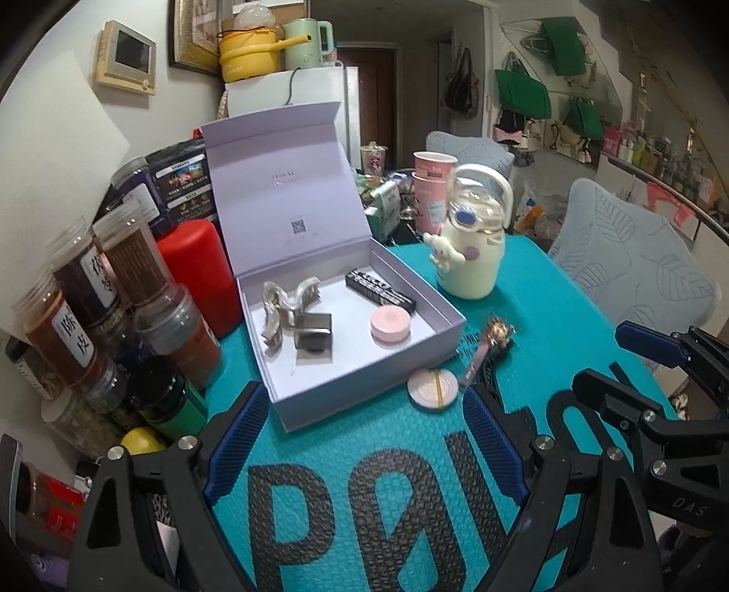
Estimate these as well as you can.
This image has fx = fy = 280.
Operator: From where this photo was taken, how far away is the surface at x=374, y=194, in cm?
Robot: 48.0 centimetres
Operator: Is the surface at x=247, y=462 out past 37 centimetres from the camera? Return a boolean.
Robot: false
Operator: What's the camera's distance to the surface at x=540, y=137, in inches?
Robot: 61.7 inches
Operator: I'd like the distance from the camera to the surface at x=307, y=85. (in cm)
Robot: 77.3 centimetres
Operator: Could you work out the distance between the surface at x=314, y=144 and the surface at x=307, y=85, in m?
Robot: 0.678 metres
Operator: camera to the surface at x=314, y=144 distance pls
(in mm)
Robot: 397 millimetres
